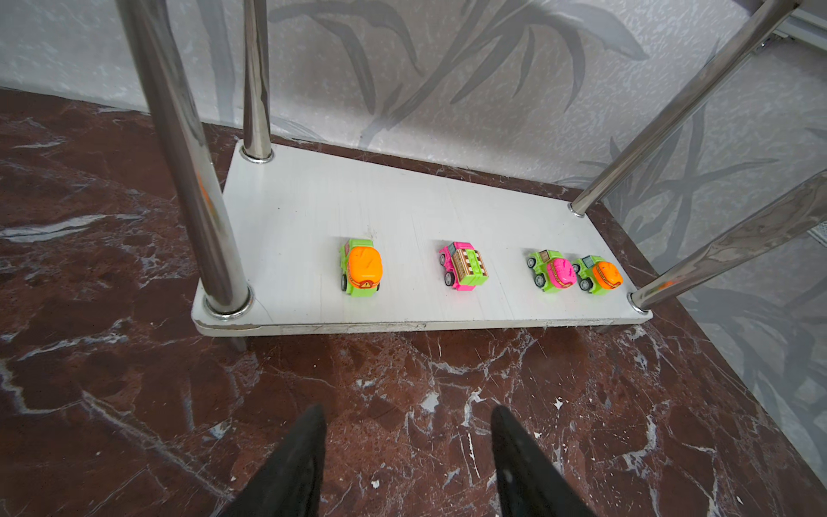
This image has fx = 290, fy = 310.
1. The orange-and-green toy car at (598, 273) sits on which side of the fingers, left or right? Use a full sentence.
Measured against the claw, the orange-and-green toy car at (598, 273) lies right.
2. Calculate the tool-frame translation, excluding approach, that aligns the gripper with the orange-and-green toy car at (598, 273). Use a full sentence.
The in-plane displacement from the gripper axis to the orange-and-green toy car at (598, 273) amounts to 22.1 cm right and 8.0 cm down.
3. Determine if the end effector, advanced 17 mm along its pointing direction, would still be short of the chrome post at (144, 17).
yes
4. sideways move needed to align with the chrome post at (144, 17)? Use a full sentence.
Compared with the fingertips, the chrome post at (144, 17) sits off to the side by 7.0 cm left.
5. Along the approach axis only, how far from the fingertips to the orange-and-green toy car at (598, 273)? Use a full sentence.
Along the gripper's pointing direction, the orange-and-green toy car at (598, 273) lies ahead of the fingertips by 23.0 cm.
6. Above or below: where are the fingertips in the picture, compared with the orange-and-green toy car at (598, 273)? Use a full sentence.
The fingertips appear below the orange-and-green toy car at (598, 273) in the picture.
